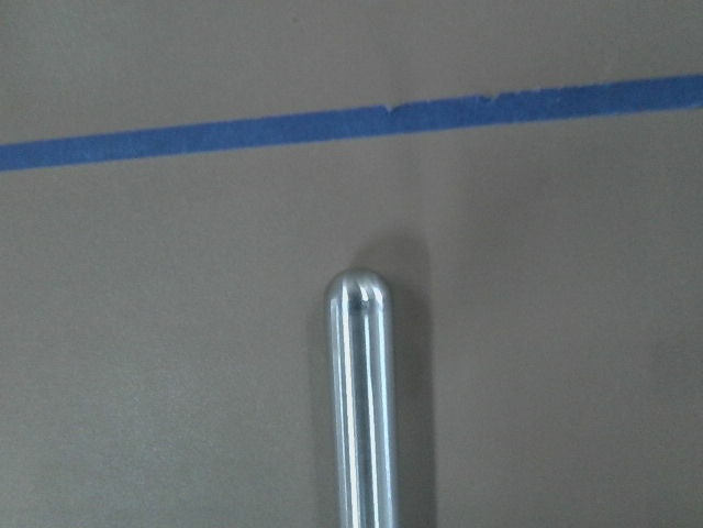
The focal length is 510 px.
(1) Has the surface at (247, 395) got more than 300 mm of space between it and the camera? Yes or no?
Solution: No
(2) In this picture, how far from the camera is the surface at (2, 465) (millimetres)?
Solution: About 233 mm
(3) How far into the scene is the surface at (323, 250), counting from the camera (millimetres)?
Solution: About 189 mm
(4) What's the distance from my viewpoint to the surface at (409, 108) (millimetres)?
Solution: About 173 mm
(5) Tell me the distance between the camera and the surface at (259, 384). [millimetres]
Solution: About 205 mm
(6) Tell me how far it is between the surface at (247, 395) and the surface at (406, 338). [millimetres]
Solution: About 69 mm
(7) What is the distance between the camera and the surface at (406, 338) (millimetres)?
Solution: About 191 mm
